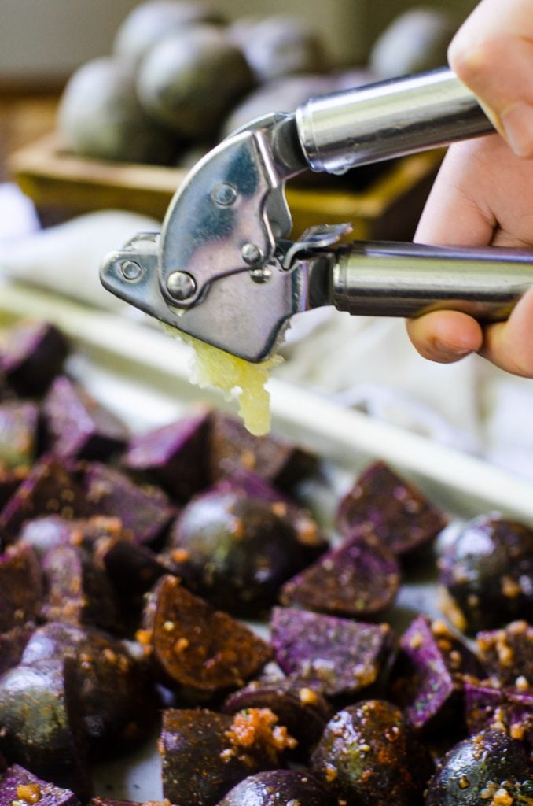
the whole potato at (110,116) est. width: 1.8 inches.
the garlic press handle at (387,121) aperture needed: 0.7 inches.
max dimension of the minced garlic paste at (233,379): 1.5 inches.
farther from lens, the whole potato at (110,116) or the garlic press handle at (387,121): The whole potato.
